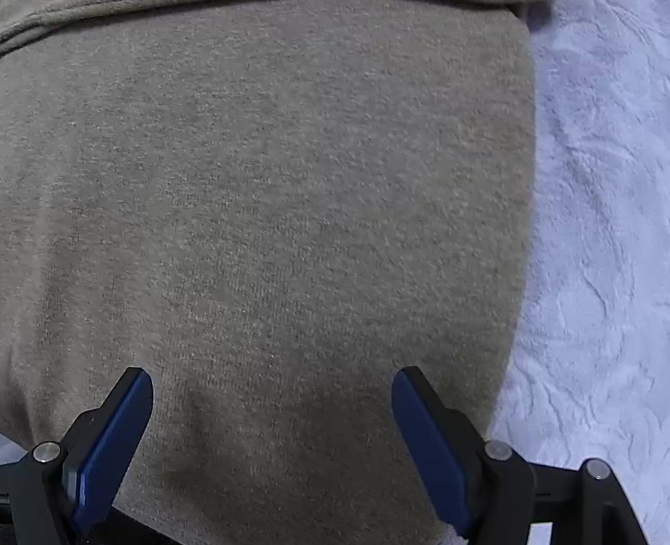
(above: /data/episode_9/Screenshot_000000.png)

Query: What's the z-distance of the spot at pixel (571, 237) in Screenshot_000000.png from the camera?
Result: about 133 millimetres
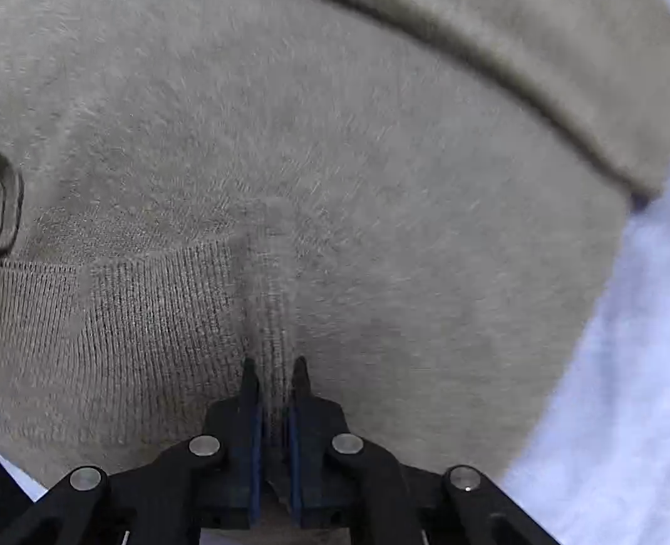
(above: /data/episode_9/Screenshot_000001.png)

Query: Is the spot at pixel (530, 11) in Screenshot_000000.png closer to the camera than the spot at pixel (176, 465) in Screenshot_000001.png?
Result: no
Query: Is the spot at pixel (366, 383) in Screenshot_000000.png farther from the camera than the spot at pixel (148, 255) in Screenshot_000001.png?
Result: yes
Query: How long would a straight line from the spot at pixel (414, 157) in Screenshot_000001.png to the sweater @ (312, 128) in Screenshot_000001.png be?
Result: about 40 millimetres
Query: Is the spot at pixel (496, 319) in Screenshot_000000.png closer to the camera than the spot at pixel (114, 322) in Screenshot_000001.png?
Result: no
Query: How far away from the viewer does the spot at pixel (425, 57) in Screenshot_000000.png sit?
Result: about 133 millimetres
